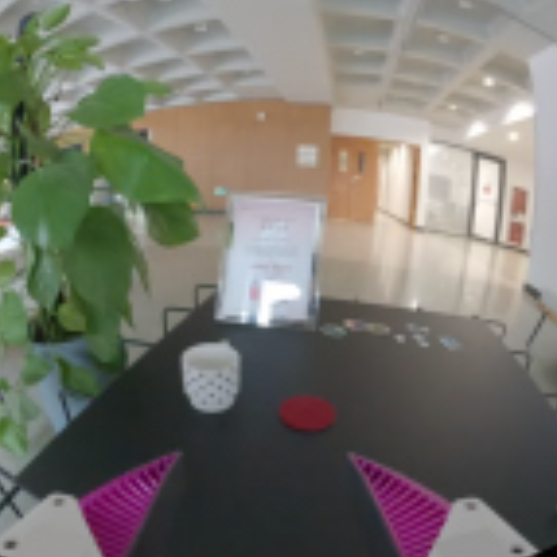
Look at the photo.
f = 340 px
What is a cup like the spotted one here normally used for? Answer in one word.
Drinking
the tall leafy plant at [44, 188] further from lens than the dark table at [278, 473]
Yes.
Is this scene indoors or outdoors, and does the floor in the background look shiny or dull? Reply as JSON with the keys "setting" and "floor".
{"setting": "indoors", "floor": "shiny"}
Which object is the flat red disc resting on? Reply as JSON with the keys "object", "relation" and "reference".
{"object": "red disc", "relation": "on", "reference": "black table"}
Which one's further back, the spot at pixel [364, 329] or the white cup at [212, 375]? Answer in a sentence.
From the camera's viewpoint, the farther of the spot at pixel [364, 329] and the white cup at [212, 375] is the spot at pixel [364, 329].
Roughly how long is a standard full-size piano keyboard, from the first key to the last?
About 1.2 metres
